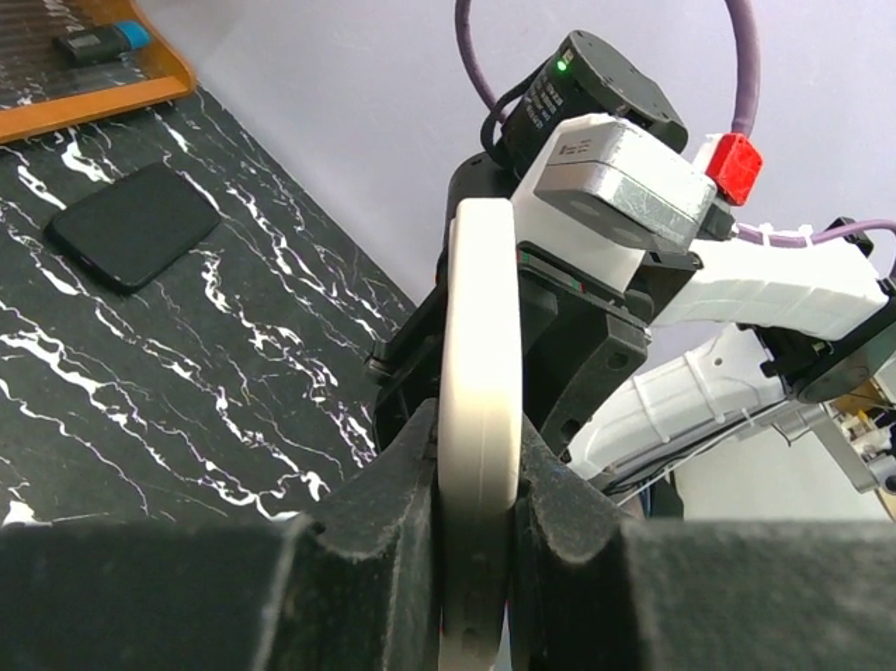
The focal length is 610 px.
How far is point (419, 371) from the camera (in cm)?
23.8
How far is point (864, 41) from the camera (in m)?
0.604
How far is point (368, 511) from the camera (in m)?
0.081
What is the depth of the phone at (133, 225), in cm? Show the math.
Physical size ≈ 8.0 cm
Endpoints: (104, 189), (166, 267)
Size in pixels = √((166 − 104)² + (267 − 189)²) = 100 px
Distance = focal length × physical size ÷ size in pixels = 610 × 8.0 ÷ 100 = 48.8 cm
